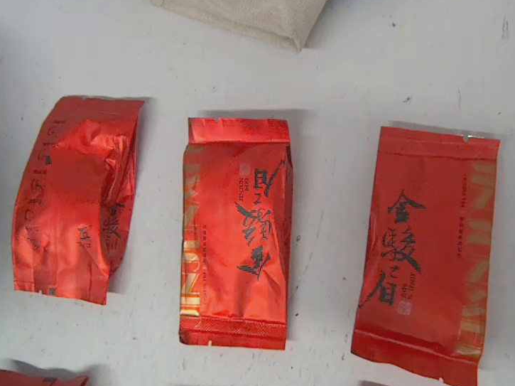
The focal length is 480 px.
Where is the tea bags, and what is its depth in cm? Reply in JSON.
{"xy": [237, 237], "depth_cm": 22.6}
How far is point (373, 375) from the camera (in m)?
0.217
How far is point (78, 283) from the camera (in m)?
0.239
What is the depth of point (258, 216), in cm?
22.4
